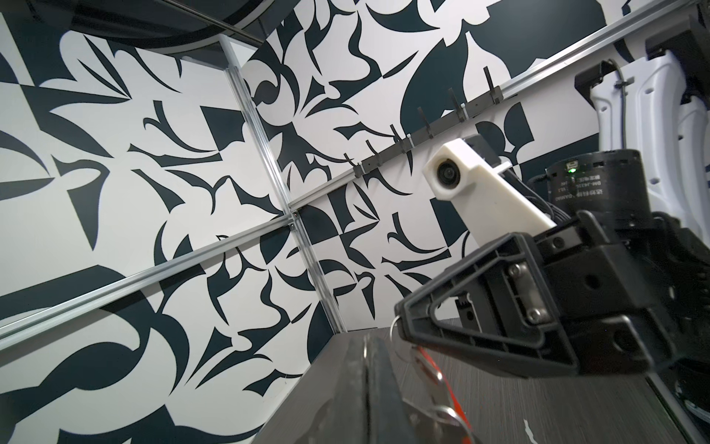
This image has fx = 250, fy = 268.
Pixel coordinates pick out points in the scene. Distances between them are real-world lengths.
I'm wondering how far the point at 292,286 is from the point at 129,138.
54.8 cm.
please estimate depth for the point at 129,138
56.0 cm.
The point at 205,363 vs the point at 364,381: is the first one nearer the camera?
No.
